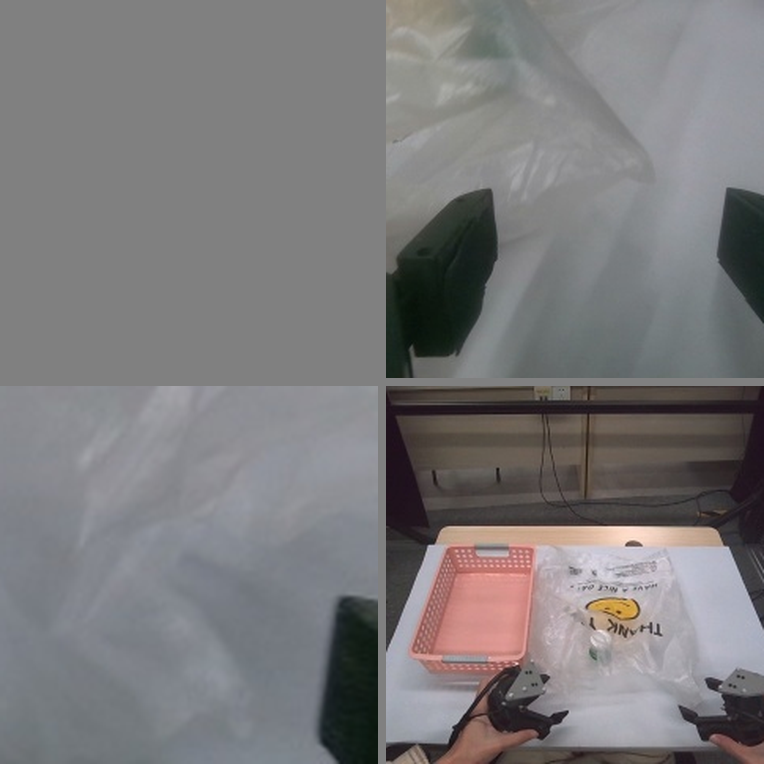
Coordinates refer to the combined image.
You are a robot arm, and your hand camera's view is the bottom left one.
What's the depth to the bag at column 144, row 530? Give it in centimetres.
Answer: Looks like 16.4cm.
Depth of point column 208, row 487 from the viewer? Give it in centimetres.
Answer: That's 17.4cm.
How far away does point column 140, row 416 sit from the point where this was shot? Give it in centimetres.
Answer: About 17.8cm.
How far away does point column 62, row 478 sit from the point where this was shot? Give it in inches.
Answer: Looks like 6.5in.
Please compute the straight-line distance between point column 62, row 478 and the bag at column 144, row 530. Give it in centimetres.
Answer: I get 2.3cm.
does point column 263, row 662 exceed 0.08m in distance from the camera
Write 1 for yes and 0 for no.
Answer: 1
